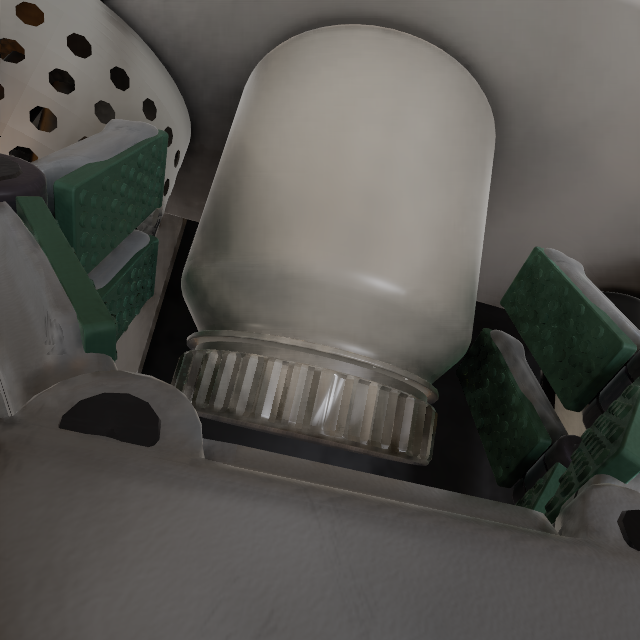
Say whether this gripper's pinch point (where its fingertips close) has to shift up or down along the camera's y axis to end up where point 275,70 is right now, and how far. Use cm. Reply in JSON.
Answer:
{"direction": "up", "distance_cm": 5.8}

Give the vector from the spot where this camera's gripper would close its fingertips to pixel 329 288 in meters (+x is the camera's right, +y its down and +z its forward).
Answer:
(-0.002, 0.006, -0.031)

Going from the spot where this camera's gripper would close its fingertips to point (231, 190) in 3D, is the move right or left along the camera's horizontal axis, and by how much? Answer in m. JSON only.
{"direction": "left", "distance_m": 0.027}

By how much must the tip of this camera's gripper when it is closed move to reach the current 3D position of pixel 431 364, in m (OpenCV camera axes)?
(0.025, 0.024, -0.013)

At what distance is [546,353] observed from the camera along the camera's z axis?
0.11 m

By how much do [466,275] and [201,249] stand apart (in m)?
0.07

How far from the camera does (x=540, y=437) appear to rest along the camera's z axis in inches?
4.13

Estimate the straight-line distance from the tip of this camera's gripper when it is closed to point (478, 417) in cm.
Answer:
6.0

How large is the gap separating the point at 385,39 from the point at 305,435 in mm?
103

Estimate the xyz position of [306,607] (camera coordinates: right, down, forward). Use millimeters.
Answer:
(-1, 19, 30)

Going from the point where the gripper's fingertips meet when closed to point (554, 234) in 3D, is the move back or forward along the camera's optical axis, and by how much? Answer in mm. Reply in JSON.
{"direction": "forward", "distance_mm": 69}

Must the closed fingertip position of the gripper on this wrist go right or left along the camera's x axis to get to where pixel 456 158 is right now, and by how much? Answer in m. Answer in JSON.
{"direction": "right", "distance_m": 0.032}

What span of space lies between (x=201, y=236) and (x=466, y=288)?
0.235ft

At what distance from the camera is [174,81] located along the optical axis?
0.16 m

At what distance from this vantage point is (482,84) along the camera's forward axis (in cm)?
13.2

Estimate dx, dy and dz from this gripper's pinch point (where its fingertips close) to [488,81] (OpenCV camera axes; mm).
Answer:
(46, -59, 3)

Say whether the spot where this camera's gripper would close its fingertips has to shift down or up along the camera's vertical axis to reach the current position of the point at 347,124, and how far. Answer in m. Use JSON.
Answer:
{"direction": "up", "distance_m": 0.035}

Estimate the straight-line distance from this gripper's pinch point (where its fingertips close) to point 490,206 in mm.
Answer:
98

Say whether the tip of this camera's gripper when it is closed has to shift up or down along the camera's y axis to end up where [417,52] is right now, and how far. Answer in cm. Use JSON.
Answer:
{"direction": "up", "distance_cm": 5.8}

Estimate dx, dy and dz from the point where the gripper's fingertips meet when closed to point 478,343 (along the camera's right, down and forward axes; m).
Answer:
(0.047, 0.020, 0.013)
